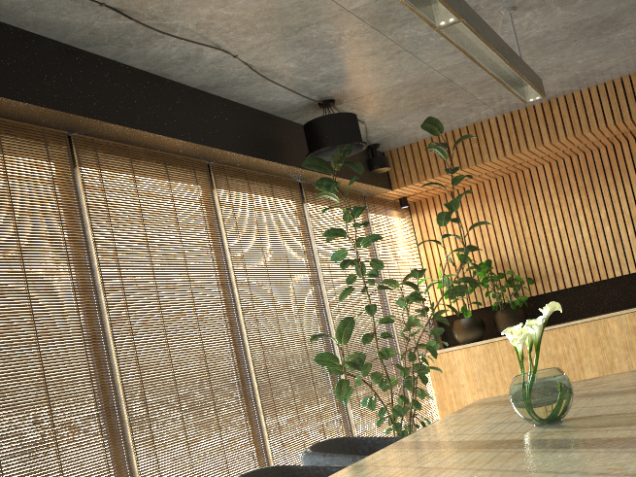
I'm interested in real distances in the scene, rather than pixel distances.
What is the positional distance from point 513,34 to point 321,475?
11.8 feet

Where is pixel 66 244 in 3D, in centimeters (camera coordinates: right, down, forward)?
(-141, 4, 496)

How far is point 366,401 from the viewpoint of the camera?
7.66 meters

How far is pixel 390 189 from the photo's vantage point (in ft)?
30.4

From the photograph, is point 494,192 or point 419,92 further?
point 494,192

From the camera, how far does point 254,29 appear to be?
17.6 feet

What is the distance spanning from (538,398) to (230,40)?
117 inches

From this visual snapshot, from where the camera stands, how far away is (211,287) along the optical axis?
614 cm

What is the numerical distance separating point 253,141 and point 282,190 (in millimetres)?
859

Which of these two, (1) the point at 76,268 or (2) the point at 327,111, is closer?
(1) the point at 76,268

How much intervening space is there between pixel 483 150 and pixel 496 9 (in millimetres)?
3129

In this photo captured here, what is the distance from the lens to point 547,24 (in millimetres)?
6336

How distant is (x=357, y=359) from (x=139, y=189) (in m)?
2.36

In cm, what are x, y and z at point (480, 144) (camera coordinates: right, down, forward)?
(168, -97, 886)

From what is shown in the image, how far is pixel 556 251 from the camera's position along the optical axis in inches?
385

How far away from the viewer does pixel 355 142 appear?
6.87m

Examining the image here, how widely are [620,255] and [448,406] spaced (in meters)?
2.54

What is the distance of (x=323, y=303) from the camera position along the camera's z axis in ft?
25.1

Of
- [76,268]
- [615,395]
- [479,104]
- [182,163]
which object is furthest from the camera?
[479,104]

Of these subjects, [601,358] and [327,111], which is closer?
[327,111]

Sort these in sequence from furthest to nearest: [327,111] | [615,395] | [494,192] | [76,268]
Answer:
[494,192] > [327,111] > [76,268] > [615,395]

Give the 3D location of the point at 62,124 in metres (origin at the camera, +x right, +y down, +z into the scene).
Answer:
(-1.45, -0.64, 5.06)

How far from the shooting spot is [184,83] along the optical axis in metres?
6.03
